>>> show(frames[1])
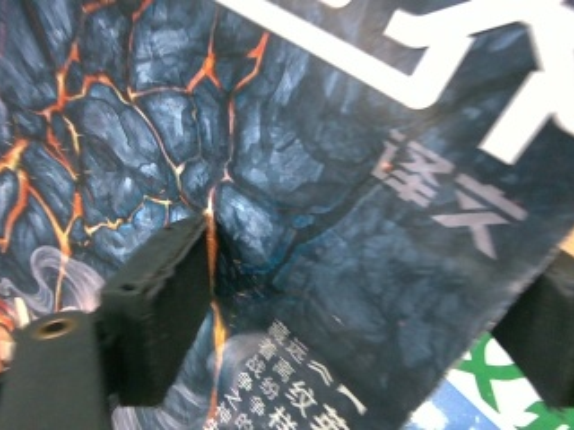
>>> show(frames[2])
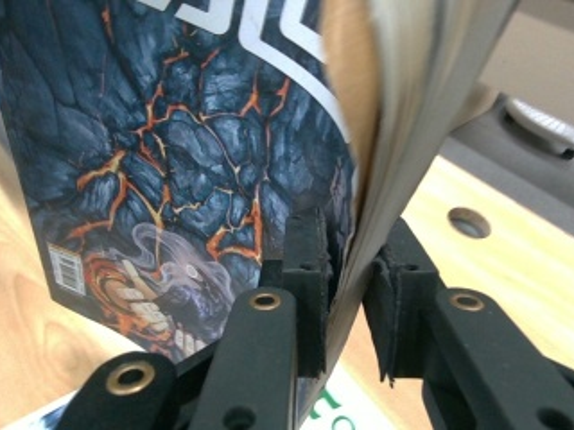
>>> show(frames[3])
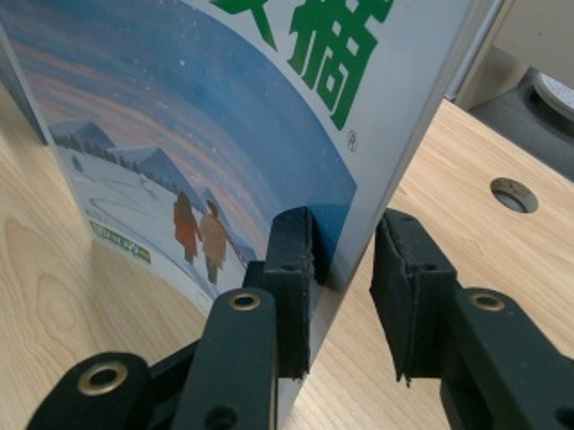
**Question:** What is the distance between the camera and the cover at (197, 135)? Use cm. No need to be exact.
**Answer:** 14 centimeters

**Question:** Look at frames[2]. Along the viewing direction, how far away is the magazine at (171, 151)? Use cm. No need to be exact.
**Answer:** 14 centimeters

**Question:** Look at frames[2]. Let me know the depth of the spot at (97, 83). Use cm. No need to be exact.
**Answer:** 13 centimeters

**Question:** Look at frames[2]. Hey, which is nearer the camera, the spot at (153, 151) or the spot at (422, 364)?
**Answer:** The spot at (422, 364)

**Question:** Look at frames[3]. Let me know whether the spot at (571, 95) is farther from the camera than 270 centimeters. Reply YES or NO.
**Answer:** NO

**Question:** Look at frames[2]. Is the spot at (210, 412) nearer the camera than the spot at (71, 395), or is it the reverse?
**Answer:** The spot at (210, 412)

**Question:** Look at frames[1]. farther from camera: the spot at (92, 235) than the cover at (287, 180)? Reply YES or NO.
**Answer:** YES

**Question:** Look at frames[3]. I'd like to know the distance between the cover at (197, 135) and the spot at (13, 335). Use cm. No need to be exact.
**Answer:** 18 centimeters

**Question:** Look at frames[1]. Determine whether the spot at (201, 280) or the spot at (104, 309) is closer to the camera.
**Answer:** The spot at (104, 309)

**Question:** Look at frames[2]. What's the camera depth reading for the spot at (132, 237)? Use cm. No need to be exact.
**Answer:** 18 centimeters

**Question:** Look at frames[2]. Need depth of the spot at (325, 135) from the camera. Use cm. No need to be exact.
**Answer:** 9 centimeters

